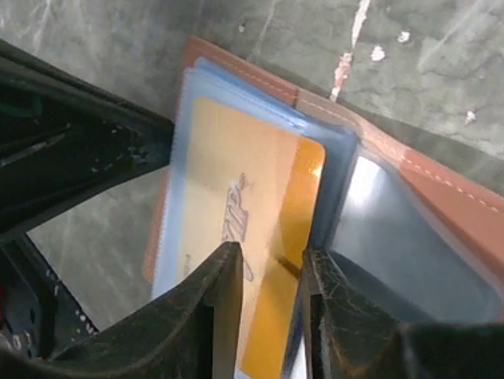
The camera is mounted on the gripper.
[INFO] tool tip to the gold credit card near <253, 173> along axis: 22 millimeters
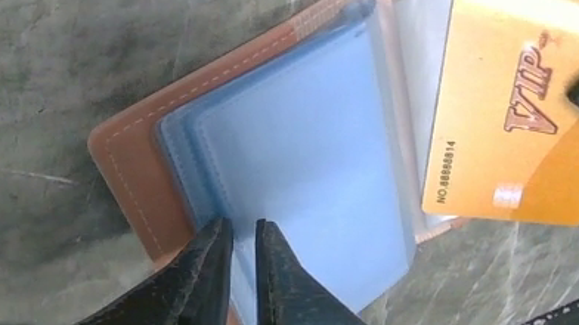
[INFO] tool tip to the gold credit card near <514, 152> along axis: 40 millimeters
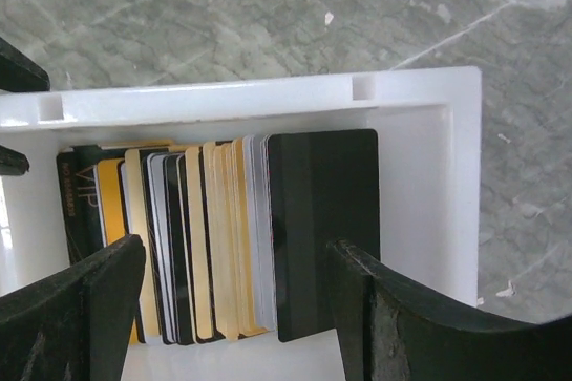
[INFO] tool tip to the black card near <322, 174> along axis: 31 millimeters
